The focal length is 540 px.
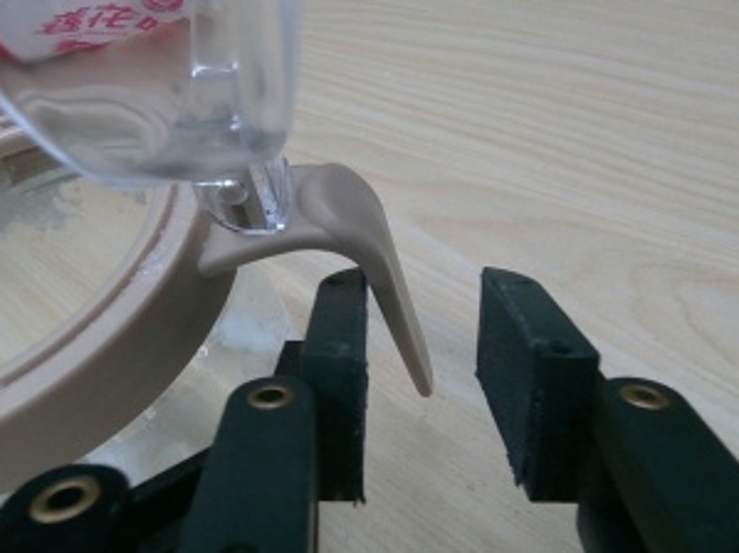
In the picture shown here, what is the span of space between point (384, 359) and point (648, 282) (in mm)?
87

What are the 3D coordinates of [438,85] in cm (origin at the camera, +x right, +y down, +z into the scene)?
(3.3, -9.1, 25.5)

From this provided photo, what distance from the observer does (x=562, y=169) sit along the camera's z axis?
20.6cm

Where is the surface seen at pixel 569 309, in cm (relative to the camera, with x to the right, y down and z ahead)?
(6.3, 1.1, 16.8)

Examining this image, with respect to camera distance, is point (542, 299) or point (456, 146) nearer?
point (542, 299)

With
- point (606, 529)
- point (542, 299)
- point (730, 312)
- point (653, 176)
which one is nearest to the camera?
point (606, 529)

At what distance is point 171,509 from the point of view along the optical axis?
6.6cm

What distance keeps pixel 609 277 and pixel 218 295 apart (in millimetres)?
132

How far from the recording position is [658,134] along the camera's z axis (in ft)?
0.68

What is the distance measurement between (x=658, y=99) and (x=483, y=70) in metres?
0.08

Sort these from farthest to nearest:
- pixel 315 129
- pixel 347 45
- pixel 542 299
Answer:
pixel 347 45
pixel 315 129
pixel 542 299

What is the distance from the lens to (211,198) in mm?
80

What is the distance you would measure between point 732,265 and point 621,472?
13.8cm

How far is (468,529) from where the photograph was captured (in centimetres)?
13.4

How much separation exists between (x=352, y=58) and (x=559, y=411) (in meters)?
0.25

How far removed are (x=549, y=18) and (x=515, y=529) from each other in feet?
0.81

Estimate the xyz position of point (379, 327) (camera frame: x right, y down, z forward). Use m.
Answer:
(0.003, 0.017, 0.176)

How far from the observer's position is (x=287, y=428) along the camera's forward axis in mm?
64

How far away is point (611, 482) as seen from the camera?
0.221 ft

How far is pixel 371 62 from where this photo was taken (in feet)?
0.91

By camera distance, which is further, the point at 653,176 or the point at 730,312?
the point at 653,176

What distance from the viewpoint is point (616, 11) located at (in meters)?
0.27

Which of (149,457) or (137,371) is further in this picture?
(149,457)
